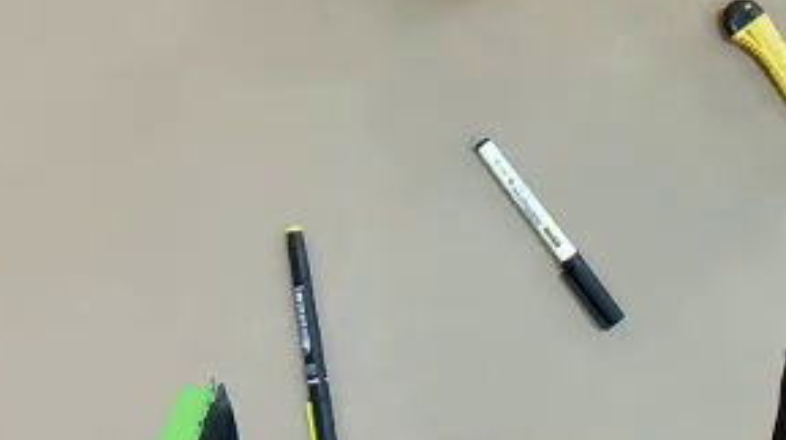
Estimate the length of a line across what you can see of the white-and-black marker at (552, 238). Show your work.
Real size ≈ 13.6 cm
Edge pixels: (482, 140), (613, 323)
Size in pixels = sqrt((613 - 482)^2 + (323 - 140)^2) = 225 px
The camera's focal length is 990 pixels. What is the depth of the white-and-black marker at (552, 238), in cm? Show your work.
Depth = focal length * real size / size in pixels = 990 * 13.6 / 225 = 59.8 cm
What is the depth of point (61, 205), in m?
0.513
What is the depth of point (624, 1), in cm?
66.2
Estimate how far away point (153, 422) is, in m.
0.488
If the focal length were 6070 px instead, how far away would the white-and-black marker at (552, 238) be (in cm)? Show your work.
Depth = focal length * real size / size in pixels = 6070 * 13.6 / 225 = 366.9 cm
